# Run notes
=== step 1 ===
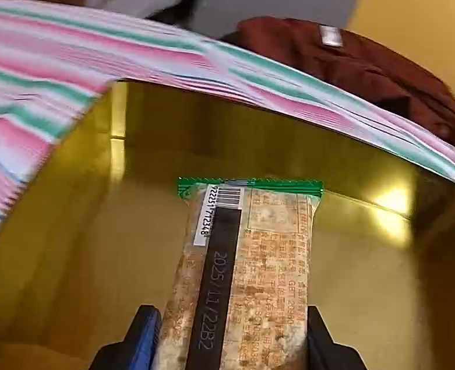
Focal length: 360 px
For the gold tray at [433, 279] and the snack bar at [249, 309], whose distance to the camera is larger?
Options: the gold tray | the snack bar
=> the gold tray
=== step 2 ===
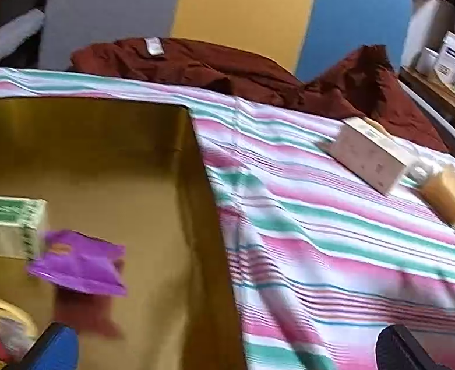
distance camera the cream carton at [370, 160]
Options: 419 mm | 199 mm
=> 419 mm
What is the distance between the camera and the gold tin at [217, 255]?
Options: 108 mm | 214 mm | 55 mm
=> 214 mm
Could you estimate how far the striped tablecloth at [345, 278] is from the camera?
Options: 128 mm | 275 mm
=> 275 mm
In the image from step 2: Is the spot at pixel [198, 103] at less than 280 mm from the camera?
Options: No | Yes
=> No
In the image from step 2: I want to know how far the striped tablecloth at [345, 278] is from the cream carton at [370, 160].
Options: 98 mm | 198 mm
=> 198 mm
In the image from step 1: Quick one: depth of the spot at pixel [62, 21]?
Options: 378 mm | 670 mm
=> 378 mm
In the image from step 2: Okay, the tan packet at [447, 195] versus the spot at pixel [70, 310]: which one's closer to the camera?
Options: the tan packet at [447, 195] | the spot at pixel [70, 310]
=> the spot at pixel [70, 310]
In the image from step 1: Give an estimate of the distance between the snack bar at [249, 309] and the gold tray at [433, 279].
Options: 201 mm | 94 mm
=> 201 mm
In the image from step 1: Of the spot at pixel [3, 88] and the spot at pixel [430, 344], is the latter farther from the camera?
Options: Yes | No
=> No
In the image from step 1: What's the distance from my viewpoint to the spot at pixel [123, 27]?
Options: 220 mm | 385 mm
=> 385 mm
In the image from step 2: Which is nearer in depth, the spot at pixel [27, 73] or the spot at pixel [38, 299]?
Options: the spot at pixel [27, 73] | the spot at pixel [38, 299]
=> the spot at pixel [38, 299]
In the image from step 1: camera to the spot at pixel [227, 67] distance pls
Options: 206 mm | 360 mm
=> 360 mm
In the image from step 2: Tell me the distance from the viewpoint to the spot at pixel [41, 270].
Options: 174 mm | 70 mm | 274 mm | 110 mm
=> 174 mm
